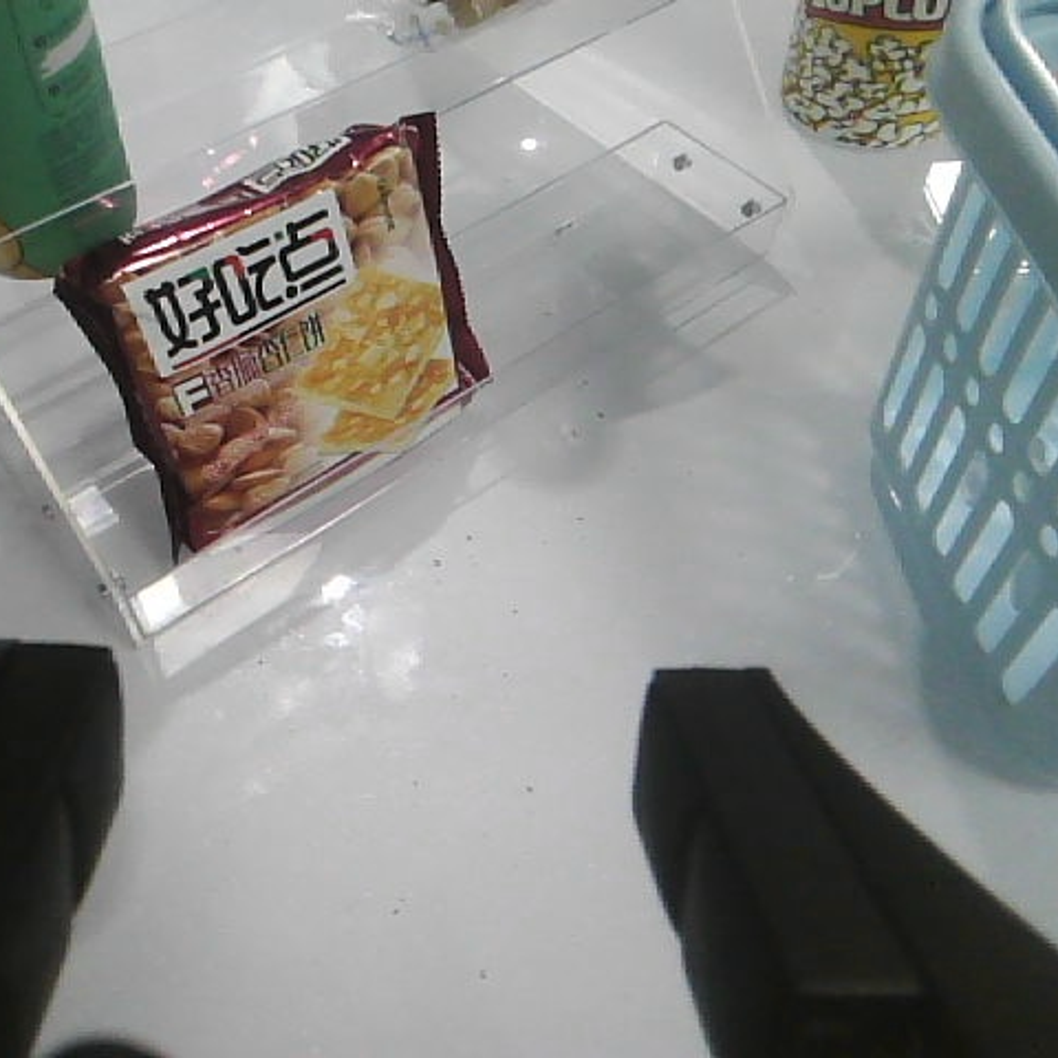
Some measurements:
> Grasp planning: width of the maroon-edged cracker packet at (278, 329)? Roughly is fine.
Approx. 0.14 m
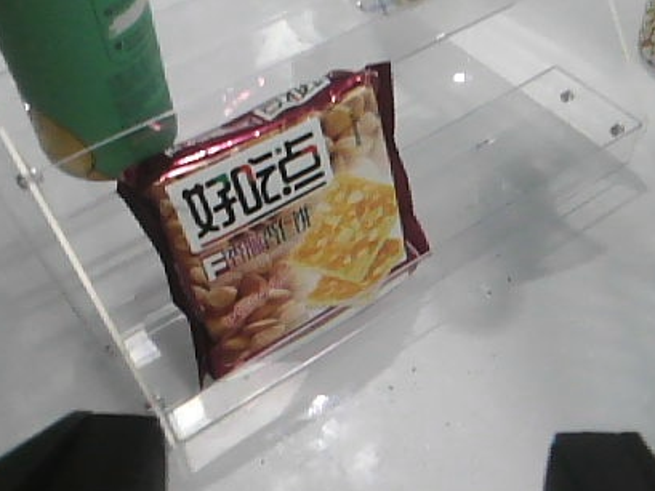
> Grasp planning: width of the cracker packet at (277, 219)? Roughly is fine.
Approx. 0.14 m
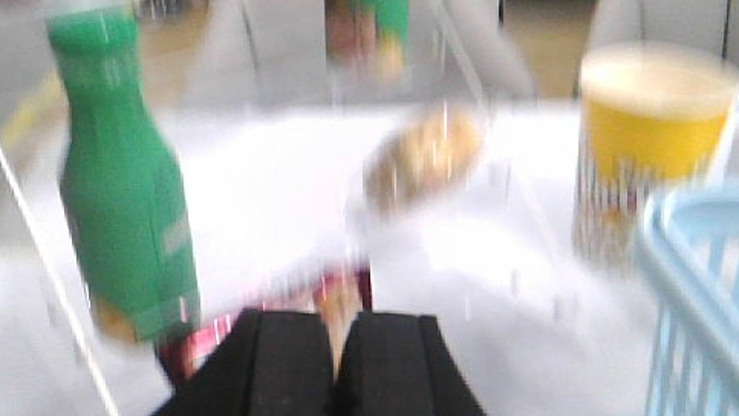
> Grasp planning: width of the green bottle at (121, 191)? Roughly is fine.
Approx. 0.06 m
